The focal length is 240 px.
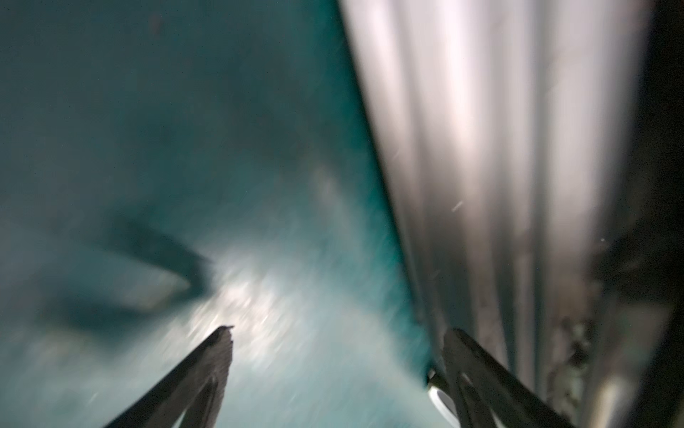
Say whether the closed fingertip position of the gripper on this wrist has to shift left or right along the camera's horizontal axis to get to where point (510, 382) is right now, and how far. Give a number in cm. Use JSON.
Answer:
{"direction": "right", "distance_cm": 4.7}

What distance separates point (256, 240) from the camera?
4.37 inches

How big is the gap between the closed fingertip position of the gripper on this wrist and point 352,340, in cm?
7.9

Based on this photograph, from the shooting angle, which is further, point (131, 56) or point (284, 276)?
point (284, 276)

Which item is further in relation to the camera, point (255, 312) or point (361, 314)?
point (361, 314)

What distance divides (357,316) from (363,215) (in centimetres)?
6.7

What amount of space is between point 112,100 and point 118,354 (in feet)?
0.279

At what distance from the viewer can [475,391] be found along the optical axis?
0.078 metres

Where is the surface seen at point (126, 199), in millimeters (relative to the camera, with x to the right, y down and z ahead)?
(-73, -3, 81)

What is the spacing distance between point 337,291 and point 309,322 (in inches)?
0.92

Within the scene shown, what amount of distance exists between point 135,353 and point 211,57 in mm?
109

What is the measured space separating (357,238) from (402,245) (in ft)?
0.141

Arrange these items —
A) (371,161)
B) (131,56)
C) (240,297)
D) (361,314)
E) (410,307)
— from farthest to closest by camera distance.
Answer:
(410,307), (361,314), (371,161), (240,297), (131,56)

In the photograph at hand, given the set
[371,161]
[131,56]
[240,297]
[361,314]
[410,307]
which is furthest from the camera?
[410,307]

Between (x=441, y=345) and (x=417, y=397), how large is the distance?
7.2cm

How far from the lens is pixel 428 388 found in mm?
252

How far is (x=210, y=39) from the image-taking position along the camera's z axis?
85mm

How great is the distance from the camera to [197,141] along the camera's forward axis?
0.089m

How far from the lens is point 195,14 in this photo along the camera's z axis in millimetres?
81

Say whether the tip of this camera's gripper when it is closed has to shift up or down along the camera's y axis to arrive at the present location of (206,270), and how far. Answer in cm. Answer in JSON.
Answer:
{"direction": "up", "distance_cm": 2.7}

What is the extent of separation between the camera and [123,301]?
0.285 ft

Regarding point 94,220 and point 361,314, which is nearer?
point 94,220

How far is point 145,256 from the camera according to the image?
0.088 meters

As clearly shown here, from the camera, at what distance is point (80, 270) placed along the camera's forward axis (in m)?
0.078

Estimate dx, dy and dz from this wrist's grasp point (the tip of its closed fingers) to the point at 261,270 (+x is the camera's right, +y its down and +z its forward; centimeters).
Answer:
(-3.8, -2.3, 2.0)

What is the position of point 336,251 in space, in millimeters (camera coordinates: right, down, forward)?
(-2, 23, 140)

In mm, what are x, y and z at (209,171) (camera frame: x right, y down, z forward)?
(-51, -14, 94)
